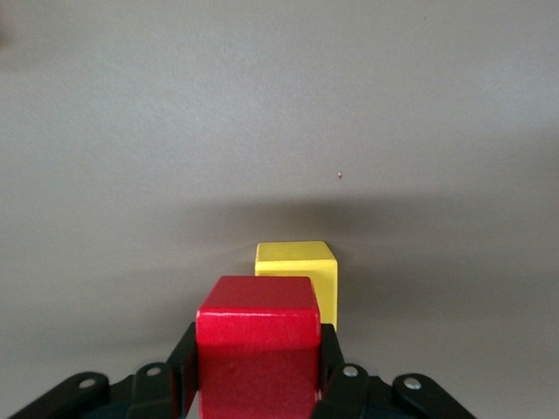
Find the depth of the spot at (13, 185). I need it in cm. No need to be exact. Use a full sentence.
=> The spot at (13, 185) has a depth from the camera of 23 cm.
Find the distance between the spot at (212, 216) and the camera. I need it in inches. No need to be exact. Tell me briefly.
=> The depth of the spot at (212, 216) is 9 in.
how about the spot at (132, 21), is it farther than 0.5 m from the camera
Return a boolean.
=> False
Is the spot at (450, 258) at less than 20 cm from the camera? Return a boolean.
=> False
